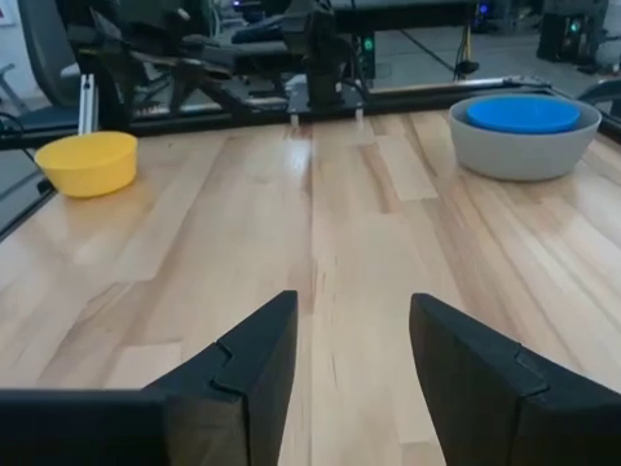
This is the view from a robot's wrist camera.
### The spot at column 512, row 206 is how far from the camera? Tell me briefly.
About 41.3cm.

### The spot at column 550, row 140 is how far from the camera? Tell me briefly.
About 41.1cm.

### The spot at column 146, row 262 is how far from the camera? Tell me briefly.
About 39.4cm.

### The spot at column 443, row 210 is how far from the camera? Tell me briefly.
About 42.1cm.

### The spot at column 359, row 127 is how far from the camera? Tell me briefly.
About 66.0cm.

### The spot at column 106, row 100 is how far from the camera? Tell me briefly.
About 69.8cm.

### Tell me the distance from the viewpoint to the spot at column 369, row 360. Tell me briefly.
Roughly 27.3cm from the viewpoint.

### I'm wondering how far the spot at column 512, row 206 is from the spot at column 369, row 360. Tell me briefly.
Around 24.3cm.

